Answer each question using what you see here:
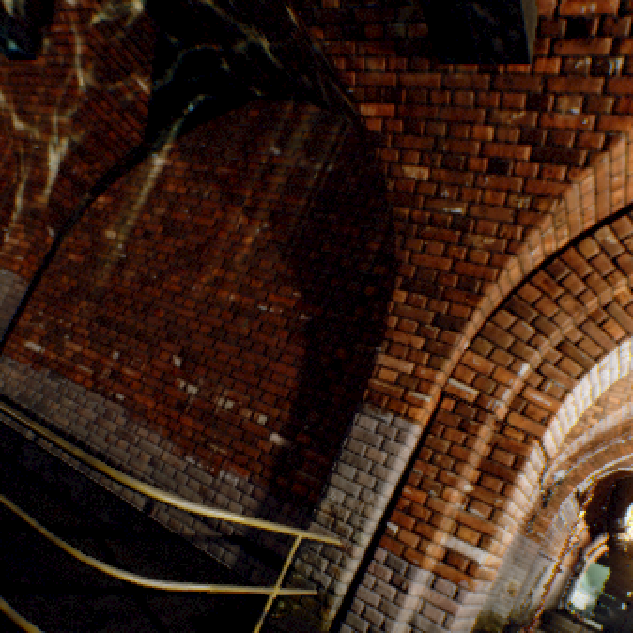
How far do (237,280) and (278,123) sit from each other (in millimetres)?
1652

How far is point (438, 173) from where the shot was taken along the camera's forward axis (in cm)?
433

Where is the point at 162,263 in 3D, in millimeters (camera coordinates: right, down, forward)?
(-1577, -499, 6041)

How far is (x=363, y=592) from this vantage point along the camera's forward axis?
3861 mm

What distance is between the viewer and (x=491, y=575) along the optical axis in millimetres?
4214

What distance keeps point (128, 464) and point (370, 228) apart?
9.73 feet

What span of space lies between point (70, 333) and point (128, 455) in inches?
67.9

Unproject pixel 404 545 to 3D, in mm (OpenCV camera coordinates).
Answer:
(571, 1533, 3891)

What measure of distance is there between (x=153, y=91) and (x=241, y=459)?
396 cm

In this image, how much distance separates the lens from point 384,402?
4.25 m

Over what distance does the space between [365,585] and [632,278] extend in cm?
260

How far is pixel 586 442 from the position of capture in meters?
8.83

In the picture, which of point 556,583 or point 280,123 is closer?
point 280,123

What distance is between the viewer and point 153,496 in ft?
8.03

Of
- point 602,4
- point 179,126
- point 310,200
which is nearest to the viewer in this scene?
point 602,4

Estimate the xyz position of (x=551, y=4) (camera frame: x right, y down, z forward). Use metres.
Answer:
(1.21, -1.61, 3.63)

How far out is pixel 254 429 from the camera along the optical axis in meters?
4.83

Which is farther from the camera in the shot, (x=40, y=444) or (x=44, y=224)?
(x=44, y=224)

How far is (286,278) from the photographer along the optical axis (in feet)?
17.4

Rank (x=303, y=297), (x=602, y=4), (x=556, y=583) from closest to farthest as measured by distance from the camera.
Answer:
(x=602, y=4) < (x=303, y=297) < (x=556, y=583)

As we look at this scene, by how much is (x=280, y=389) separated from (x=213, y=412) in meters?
0.66

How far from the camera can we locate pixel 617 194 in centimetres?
413

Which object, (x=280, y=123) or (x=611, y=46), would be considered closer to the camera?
(x=611, y=46)
